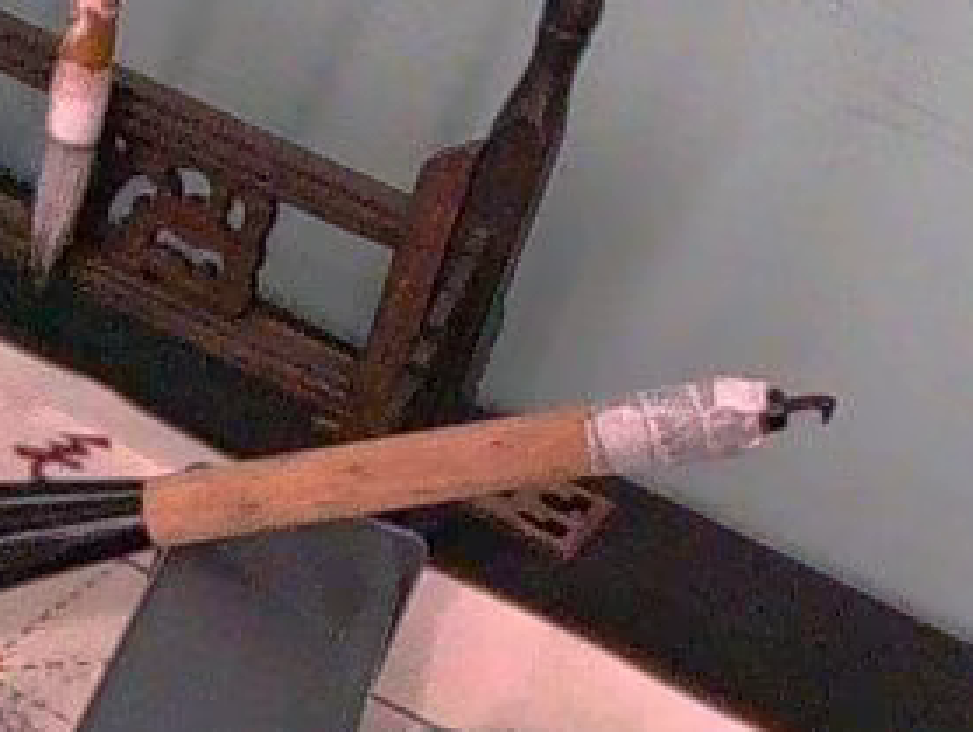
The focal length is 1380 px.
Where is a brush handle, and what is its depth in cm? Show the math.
Position in the image: (701, 422)
Opposite edges: (143, 517), (771, 408)
Size in the image = sqrt((771 - 143)**2 + (517 - 408)**2) = 637 px
True size ~ 11.4 cm
Distance from the camera = focal length * true size / size in the image = 1380 * 11.4 / 637 = 24.7 cm
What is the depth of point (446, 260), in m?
0.314
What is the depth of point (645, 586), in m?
0.404
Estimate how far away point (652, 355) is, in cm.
44.6
